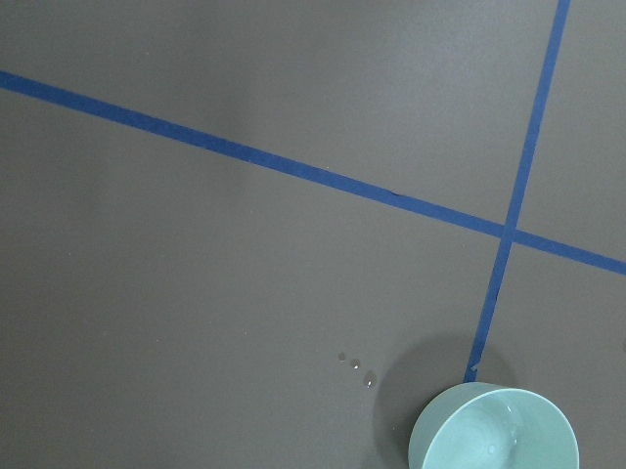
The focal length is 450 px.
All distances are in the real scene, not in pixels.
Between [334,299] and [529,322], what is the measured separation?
0.16 metres

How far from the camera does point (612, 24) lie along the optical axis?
1.149ft

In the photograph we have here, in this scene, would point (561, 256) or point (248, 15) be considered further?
point (561, 256)

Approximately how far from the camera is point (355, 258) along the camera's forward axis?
1.061ft

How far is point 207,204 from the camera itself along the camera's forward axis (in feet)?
1.00

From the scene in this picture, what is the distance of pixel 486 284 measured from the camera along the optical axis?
1.123 ft

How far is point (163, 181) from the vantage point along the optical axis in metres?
0.30

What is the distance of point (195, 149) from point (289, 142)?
6.3cm

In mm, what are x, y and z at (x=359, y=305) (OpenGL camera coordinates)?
(33, -49, -325)

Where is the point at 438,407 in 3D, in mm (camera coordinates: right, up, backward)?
(87, -119, -315)

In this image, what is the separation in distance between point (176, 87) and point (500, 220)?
0.818 feet

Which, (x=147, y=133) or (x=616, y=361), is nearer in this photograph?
(x=147, y=133)

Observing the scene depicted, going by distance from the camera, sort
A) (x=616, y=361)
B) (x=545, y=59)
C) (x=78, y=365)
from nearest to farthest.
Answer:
(x=78, y=365), (x=545, y=59), (x=616, y=361)

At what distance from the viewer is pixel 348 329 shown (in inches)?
12.79

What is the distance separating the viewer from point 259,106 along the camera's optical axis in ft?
1.01

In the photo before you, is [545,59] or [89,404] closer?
[89,404]

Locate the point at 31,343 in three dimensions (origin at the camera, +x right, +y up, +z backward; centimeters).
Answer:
(-17.9, -6.8, -28.8)

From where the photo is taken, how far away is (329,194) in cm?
31.8

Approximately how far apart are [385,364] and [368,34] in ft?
0.77

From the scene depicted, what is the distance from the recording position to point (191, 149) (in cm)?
30.0

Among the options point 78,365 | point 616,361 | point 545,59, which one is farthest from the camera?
point 616,361

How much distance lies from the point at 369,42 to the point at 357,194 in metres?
0.11

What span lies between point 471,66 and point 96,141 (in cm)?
26.5
